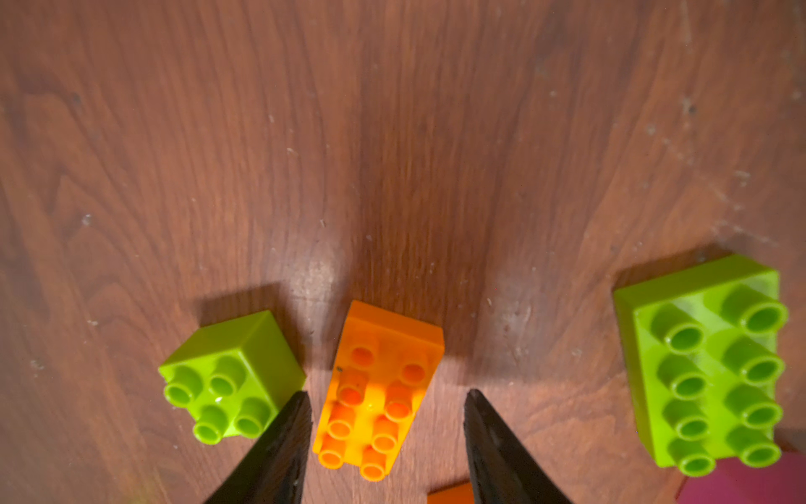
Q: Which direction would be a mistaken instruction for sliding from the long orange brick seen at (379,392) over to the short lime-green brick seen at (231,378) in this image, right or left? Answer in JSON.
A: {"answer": "right"}
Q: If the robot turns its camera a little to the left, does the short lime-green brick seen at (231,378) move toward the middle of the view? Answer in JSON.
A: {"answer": "yes"}
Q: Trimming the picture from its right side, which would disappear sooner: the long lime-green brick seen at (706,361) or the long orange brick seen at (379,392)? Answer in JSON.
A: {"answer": "the long lime-green brick"}
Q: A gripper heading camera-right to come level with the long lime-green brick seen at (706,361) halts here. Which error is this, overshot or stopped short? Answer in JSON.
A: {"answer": "stopped short"}
